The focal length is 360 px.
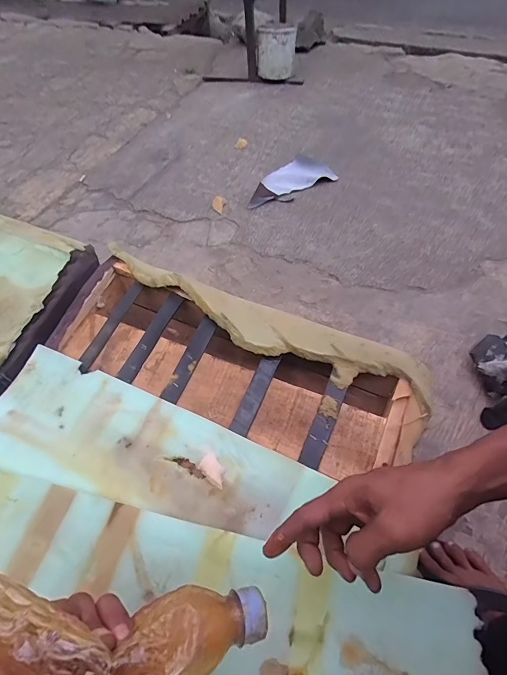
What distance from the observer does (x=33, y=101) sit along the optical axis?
155.9 centimetres

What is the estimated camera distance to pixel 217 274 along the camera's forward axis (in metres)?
0.890

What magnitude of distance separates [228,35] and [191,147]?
1526 mm

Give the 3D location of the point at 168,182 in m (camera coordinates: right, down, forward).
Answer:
(-0.270, -0.493, 1.146)

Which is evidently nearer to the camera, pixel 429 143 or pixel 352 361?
pixel 352 361

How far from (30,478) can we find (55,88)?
189.3 centimetres

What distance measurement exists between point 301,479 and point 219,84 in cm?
181.0

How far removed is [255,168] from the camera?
3.889 ft

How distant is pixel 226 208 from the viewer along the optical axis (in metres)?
1.042

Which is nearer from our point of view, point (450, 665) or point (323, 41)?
point (450, 665)

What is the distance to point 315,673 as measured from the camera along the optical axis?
328 millimetres

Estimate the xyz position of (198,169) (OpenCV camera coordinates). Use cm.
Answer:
(-18.0, -55.0, 117.8)

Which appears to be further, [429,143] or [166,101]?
[166,101]

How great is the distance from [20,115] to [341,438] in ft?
5.899

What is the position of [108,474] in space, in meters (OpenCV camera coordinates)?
(-0.184, 0.174, 0.457)

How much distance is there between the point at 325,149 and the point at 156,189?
1.953 ft

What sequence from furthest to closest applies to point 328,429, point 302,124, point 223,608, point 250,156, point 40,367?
point 302,124 > point 250,156 > point 40,367 > point 328,429 > point 223,608

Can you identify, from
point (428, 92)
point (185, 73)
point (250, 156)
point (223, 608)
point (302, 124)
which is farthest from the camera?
point (185, 73)

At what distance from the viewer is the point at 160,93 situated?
63.58 inches

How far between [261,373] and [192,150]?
1.062m

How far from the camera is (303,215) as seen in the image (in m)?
1.028

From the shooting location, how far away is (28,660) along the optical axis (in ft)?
0.642

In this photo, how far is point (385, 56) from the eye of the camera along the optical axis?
1.652 metres
